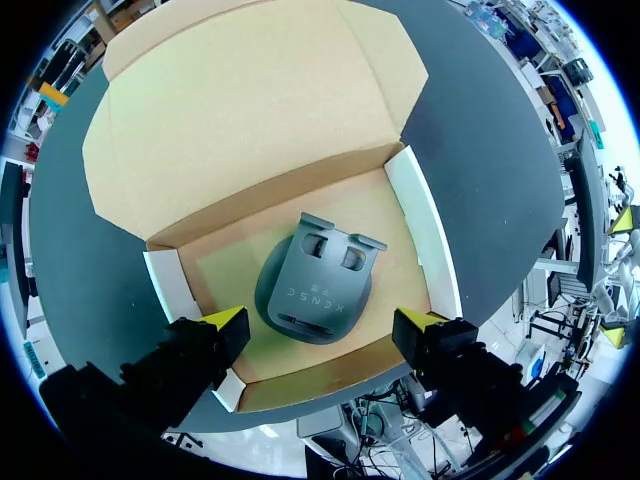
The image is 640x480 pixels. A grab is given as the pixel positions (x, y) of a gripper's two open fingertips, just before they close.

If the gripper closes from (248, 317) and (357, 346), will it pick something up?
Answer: No

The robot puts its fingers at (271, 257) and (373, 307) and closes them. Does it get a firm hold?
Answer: Yes

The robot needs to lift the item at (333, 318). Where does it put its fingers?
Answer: [[264, 269], [375, 307]]

